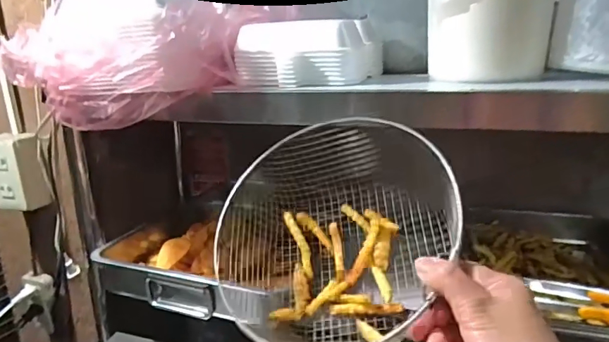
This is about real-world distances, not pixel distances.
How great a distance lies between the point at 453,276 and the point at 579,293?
368 millimetres

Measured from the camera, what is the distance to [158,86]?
1.776 feet

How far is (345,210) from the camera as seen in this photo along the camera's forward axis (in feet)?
1.519

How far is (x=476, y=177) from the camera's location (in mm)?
732

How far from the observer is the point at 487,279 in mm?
300

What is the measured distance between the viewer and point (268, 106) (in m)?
0.659

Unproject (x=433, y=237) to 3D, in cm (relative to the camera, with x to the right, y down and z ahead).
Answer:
(12.1, 6.3, 41.5)

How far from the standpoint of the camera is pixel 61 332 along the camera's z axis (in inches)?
26.63

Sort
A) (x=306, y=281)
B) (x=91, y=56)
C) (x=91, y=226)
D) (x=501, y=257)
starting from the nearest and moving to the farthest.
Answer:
(x=306, y=281)
(x=91, y=56)
(x=501, y=257)
(x=91, y=226)

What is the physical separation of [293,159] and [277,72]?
6.43 inches

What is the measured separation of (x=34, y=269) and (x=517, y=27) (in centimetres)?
84.1

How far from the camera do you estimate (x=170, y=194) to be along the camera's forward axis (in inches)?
35.33

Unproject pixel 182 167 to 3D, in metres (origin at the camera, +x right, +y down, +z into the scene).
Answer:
(-0.251, -0.008, 0.911)

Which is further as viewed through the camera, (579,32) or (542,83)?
(542,83)

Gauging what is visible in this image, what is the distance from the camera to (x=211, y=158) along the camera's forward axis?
2.998 feet

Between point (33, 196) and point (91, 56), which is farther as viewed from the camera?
point (33, 196)

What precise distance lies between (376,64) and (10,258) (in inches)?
28.91

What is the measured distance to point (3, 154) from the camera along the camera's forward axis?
27.24 inches

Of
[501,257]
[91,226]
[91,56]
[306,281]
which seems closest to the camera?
[306,281]

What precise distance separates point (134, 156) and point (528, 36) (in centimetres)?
65.1

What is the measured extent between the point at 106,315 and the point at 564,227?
77.5 cm

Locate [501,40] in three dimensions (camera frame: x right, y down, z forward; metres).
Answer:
(0.233, -0.155, 0.523)

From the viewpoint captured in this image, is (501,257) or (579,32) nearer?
(579,32)
